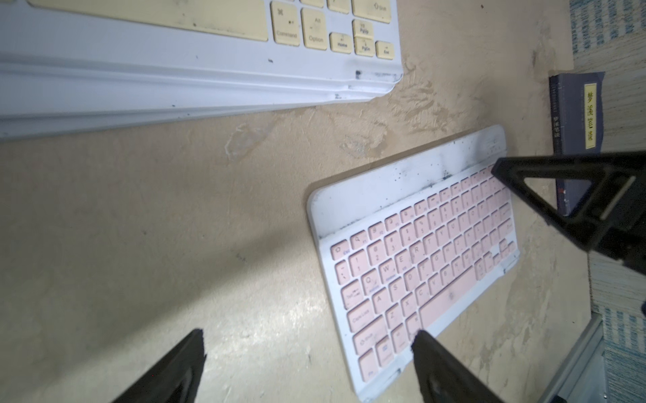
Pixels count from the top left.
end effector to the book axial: 26.2 cm
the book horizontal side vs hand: right
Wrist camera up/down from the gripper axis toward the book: up
